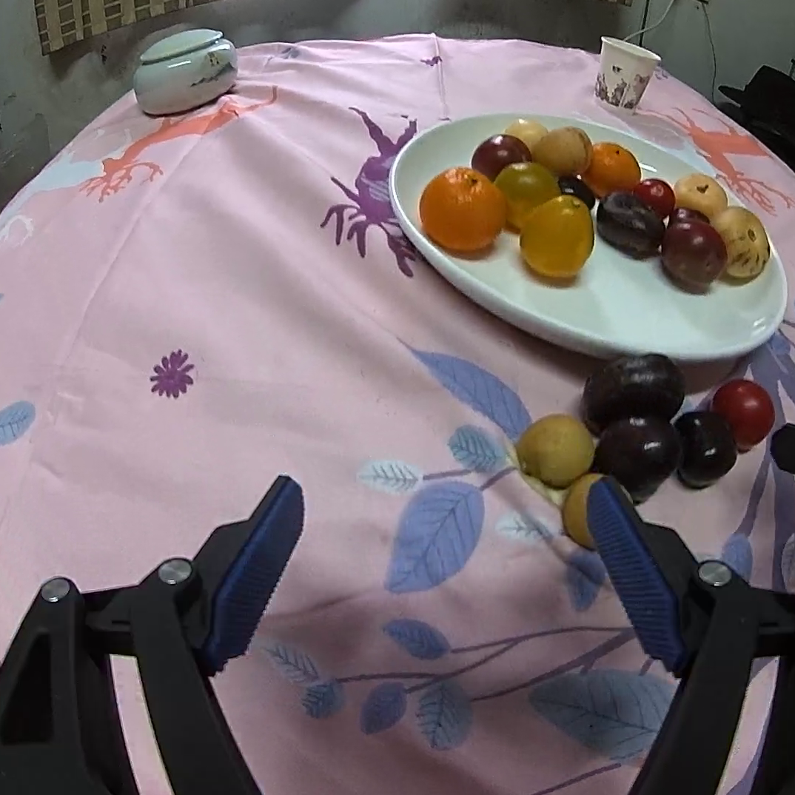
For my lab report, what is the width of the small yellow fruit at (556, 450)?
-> 28 mm
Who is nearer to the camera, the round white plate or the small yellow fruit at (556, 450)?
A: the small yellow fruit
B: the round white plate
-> A
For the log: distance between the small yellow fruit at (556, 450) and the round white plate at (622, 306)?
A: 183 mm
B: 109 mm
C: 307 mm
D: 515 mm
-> B
